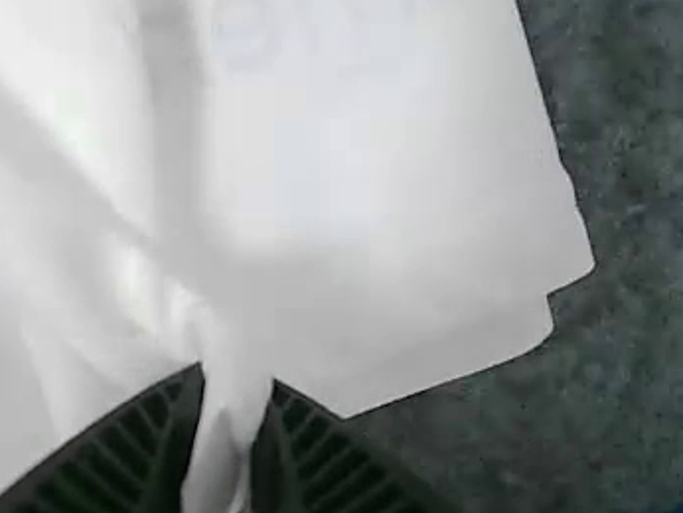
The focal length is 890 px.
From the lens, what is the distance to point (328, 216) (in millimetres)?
163

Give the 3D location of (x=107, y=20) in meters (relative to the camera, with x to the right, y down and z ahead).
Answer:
(-0.038, -0.039, 0.143)

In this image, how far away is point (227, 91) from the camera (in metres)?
0.152

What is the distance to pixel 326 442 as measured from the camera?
0.114 meters

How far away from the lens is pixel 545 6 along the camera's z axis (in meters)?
0.177

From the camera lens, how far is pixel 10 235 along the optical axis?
0.479 feet

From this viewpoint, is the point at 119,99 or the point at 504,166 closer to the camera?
the point at 119,99

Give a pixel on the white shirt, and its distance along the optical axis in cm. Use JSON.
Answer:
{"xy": [139, 70], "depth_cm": 14.7}

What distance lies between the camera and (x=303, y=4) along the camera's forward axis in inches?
6.00

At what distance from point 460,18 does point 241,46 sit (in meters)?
0.041

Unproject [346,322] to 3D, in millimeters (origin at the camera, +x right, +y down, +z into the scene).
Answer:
(1, 13, 170)

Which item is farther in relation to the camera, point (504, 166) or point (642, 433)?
point (642, 433)

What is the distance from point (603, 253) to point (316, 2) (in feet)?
0.286

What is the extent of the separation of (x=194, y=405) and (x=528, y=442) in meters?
0.106

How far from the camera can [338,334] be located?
171mm

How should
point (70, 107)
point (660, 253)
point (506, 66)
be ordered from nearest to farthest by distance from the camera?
point (70, 107), point (506, 66), point (660, 253)

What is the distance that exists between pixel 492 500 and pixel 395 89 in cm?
10.2

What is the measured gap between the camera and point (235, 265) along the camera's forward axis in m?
0.160
